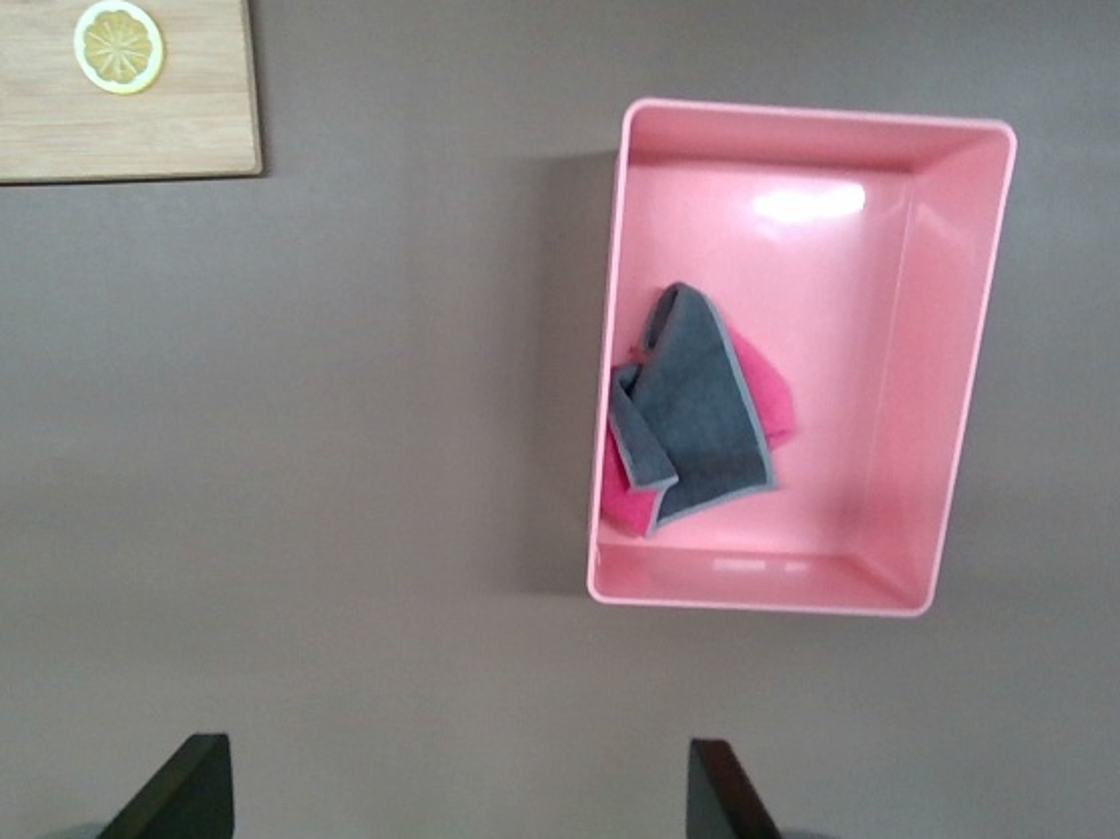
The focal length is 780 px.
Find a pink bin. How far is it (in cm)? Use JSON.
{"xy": [837, 231], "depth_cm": 57.5}
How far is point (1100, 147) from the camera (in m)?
0.56
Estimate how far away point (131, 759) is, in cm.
66.4
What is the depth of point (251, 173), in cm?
55.3
